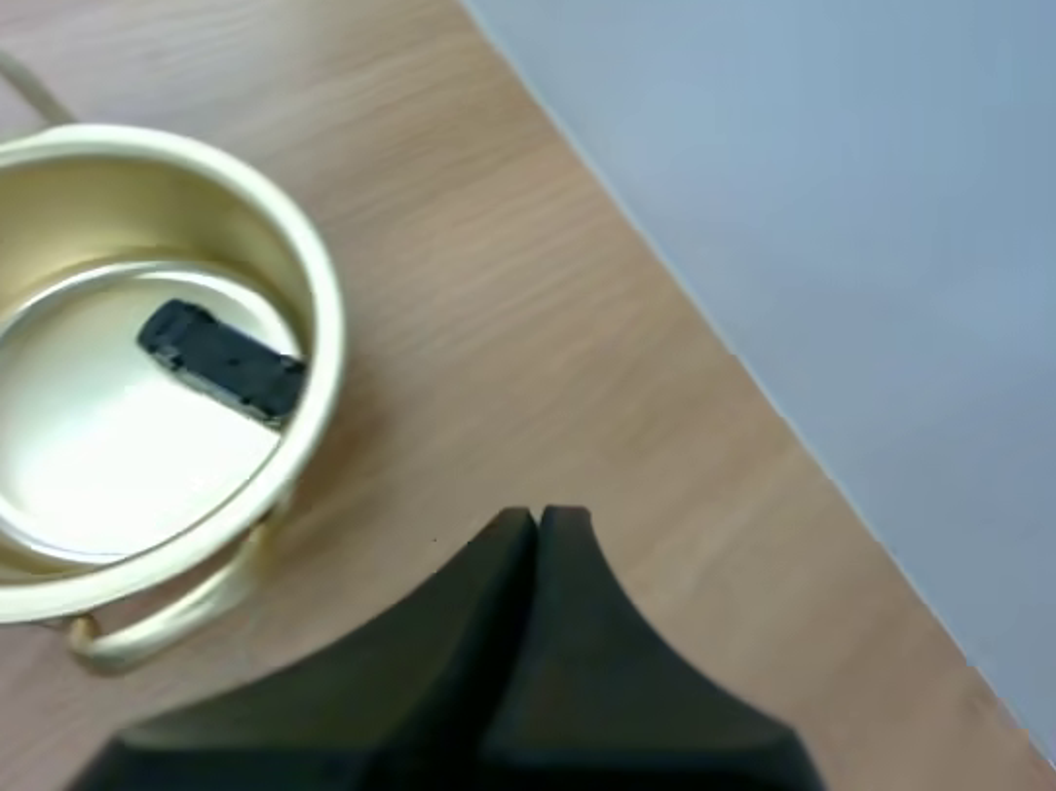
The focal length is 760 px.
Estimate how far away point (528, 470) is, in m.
0.32
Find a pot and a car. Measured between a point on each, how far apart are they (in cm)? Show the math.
Pot: at (139, 367), depth ≈ 29.8 cm
Car: at (221, 359), depth ≈ 28.9 cm
Gap across the image ≈ 3.8 cm
Depth gap = 29.8 - 28.9 = 0.9 cm
Distance = √(gap across the image² + depth gap²) = √(3.8² + 0.9²) = 3.9 cm
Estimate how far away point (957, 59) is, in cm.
18.5
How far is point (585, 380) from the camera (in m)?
0.34
